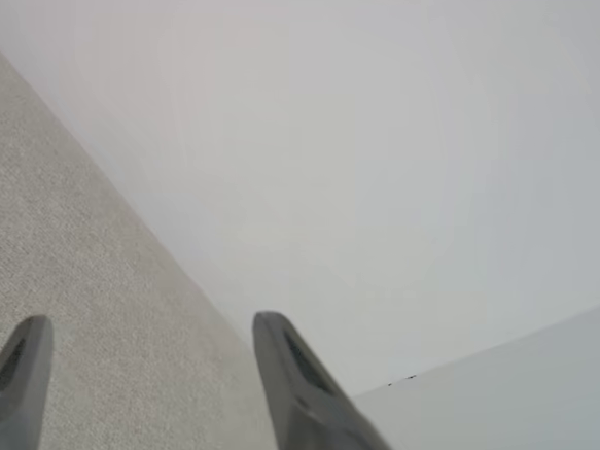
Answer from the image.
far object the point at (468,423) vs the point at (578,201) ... point at (468,423)
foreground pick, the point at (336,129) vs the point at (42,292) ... point at (42,292)
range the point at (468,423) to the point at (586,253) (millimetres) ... 388
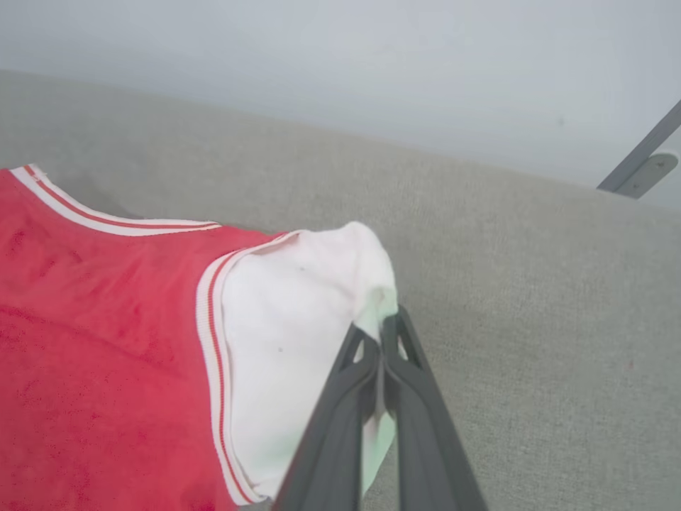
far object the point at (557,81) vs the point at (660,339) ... point at (557,81)
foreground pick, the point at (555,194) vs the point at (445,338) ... point at (445,338)
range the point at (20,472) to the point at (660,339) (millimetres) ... 430
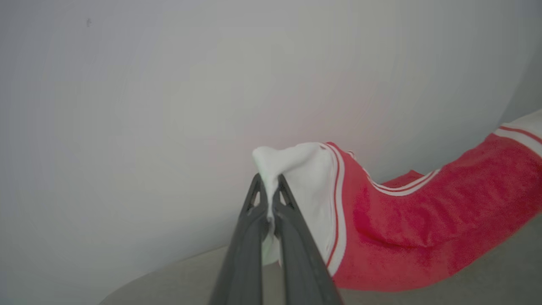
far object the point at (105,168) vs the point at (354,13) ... point at (105,168)
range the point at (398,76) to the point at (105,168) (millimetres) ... 515
